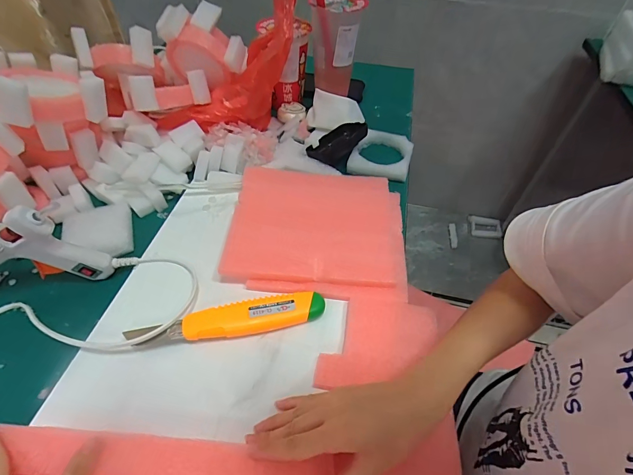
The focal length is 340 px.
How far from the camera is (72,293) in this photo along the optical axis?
14.69 inches

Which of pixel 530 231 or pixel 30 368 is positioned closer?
pixel 530 231

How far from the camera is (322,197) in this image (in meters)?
0.446

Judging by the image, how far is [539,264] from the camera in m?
0.287

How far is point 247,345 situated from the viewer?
1.096ft

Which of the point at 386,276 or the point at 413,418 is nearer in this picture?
the point at 413,418

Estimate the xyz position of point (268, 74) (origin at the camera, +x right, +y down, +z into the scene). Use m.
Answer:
(-0.066, -0.227, 0.471)

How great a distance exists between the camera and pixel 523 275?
298mm

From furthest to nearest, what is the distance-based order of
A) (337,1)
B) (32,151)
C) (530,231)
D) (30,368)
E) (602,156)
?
1. (602,156)
2. (337,1)
3. (32,151)
4. (30,368)
5. (530,231)

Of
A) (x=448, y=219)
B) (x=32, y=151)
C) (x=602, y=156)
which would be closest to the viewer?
(x=32, y=151)

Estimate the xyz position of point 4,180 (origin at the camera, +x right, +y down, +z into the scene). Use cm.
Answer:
(-33.4, -6.1, 36.2)

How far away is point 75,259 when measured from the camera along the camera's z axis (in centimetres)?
35.7

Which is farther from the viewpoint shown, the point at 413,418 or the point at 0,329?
the point at 0,329

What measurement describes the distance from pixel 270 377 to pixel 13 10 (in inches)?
27.46

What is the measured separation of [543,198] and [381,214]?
1.234 meters

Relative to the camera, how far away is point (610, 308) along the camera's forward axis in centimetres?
22.7

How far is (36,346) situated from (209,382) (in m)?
0.184

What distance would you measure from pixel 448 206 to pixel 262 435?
1364 mm

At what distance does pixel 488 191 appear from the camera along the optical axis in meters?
1.387

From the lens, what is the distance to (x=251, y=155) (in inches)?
19.59

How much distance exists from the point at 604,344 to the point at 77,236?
0.513m

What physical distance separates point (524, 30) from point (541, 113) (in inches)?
10.49

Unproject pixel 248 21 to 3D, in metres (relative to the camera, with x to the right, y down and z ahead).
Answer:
(-0.232, -0.733, 1.149)
